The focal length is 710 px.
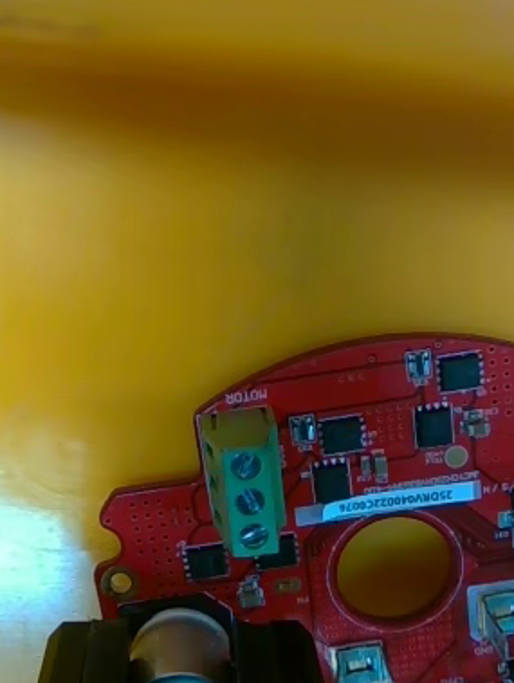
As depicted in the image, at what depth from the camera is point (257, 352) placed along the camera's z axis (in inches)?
4.28

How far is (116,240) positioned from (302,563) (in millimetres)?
62

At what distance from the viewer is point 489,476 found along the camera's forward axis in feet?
0.40

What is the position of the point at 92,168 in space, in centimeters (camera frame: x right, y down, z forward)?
(-2.3, -2.4, 9.5)

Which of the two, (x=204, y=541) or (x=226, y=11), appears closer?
(x=226, y=11)

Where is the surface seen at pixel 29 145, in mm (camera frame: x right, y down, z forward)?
(-31, -27, 92)

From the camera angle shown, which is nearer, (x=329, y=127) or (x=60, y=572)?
(x=329, y=127)

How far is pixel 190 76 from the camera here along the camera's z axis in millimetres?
92

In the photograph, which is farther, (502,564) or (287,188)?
(502,564)

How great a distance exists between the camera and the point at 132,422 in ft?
0.36

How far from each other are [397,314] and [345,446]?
23mm

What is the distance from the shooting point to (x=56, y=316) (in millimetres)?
102

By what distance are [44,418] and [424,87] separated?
0.241 feet

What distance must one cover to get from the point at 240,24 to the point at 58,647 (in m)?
0.09

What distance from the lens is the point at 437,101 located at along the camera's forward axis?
98mm

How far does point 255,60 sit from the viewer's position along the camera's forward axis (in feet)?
0.30

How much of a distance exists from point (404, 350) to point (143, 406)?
4.1 cm

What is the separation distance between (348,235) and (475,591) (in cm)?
6.8

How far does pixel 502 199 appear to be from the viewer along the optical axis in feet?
0.34

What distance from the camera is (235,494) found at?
108 mm

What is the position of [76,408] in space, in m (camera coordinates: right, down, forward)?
(-0.028, 0.010, 0.108)
